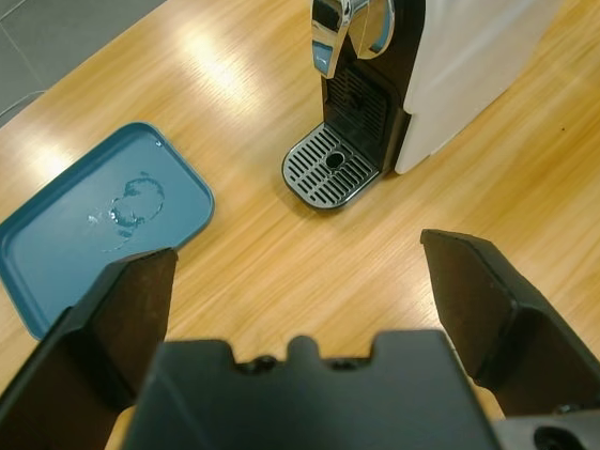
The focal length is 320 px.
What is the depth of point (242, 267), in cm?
33.1
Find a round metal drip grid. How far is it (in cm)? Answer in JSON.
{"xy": [331, 165], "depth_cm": 32.0}
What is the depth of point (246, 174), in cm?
35.7
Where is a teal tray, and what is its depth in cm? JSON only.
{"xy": [48, 262], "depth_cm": 35.3}
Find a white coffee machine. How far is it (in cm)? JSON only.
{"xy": [464, 47], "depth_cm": 20.3}
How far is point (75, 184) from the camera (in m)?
0.372
